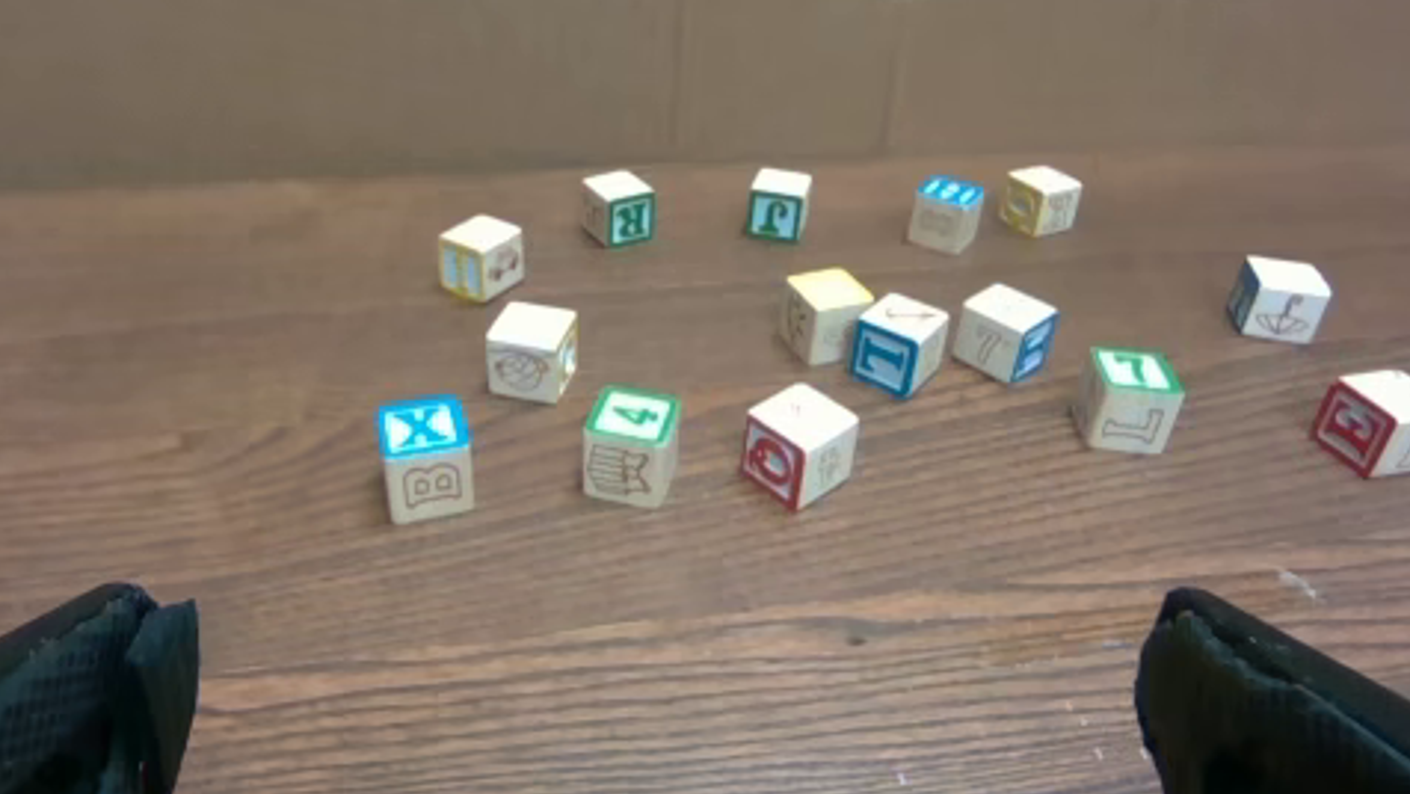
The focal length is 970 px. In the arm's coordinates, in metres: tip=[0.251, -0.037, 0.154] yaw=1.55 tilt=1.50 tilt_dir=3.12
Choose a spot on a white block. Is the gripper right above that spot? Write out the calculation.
White block: pixel (801, 431)
Going straight down, the gripper lands: below the image
Gap right in the image ≈ 0.068 m
Gap up in the image ≈ 0.213 m
Image right, in the arm's axes = (cos(yaw), sin(yaw)) = (cos(1.55), sin(1.55)) = (0.021, 1.000)
Image up, in the arm's axes = (-sin(yaw), cos(yaw)) = (-1.000, 0.021)
Move = gap right × image right + gap up × image up = 0.068 × (0.021, 1.000) + 0.213 × (-1.000, 0.021) = (-0.212, 0.072) m
Target = tip + move = (0.251, -0.037) + (-0.212, 0.072) = (0.039, 0.035) m
Length of the move = √((-0.212)² + 0.072²) = 0.224 m
Lined up (within 0.02 m)? 0.224 ≥ 0.02, so no
